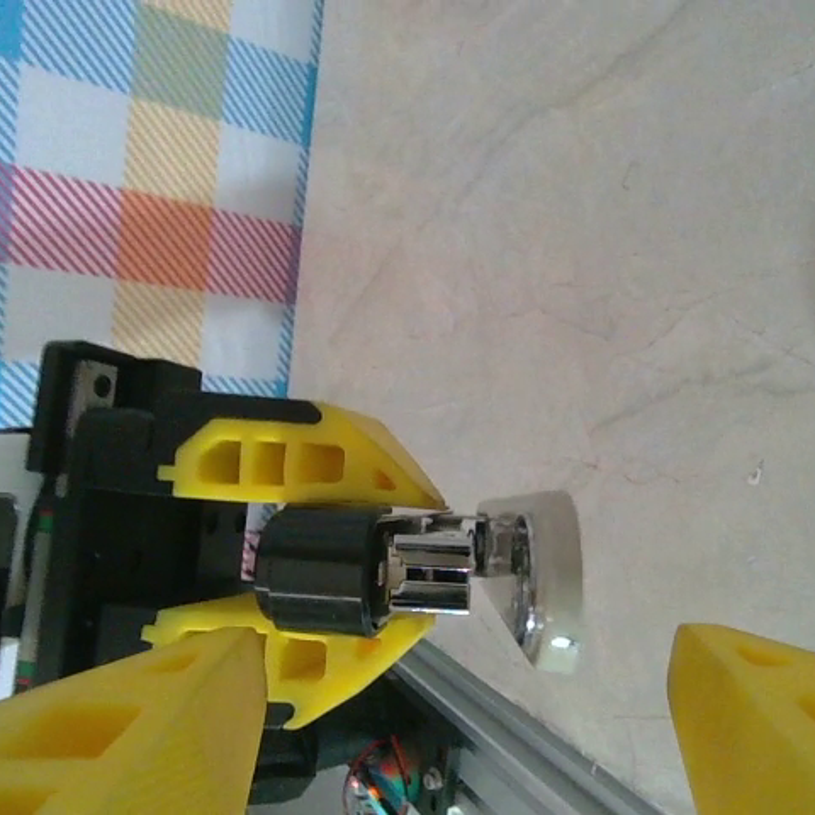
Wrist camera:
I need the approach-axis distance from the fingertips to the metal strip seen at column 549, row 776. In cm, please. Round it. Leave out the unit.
17
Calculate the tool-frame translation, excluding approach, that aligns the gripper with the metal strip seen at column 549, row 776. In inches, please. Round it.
right 2, then down 11
